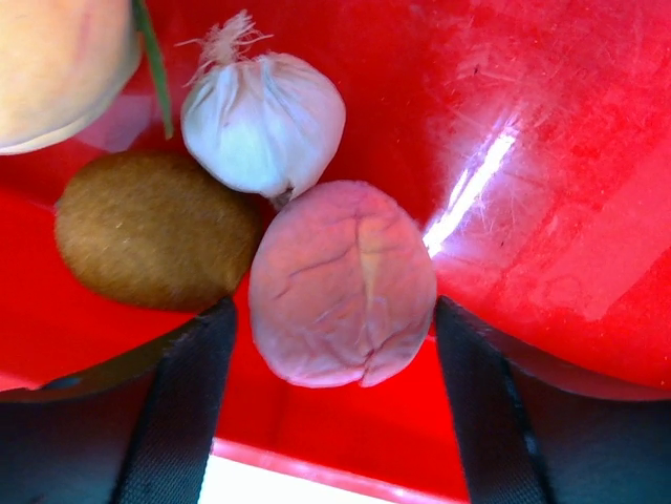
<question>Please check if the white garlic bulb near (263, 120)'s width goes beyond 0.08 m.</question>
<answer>no</answer>
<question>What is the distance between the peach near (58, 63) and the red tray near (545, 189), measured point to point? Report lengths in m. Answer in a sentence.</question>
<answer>From the peach near (58, 63) to the red tray near (545, 189) it is 0.156 m.</answer>
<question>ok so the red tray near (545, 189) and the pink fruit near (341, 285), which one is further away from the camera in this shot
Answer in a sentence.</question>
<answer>Seen from the camera, of the red tray near (545, 189) and the pink fruit near (341, 285) the further one is the red tray.</answer>
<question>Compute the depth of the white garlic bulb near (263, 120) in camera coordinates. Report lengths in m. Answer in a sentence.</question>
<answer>Measured from the camera, the white garlic bulb near (263, 120) is 0.111 m away.</answer>
